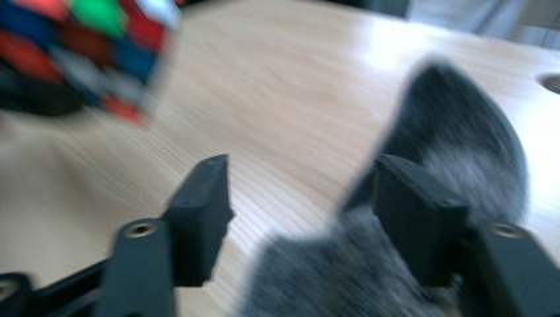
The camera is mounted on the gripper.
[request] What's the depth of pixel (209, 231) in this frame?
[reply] ~74 millimetres.
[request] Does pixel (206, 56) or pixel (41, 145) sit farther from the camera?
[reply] Pixel (206, 56).
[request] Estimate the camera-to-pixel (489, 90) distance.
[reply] ~294 millimetres.
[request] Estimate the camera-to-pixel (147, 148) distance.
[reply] ~262 millimetres.
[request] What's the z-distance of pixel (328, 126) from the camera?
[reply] ~267 millimetres.
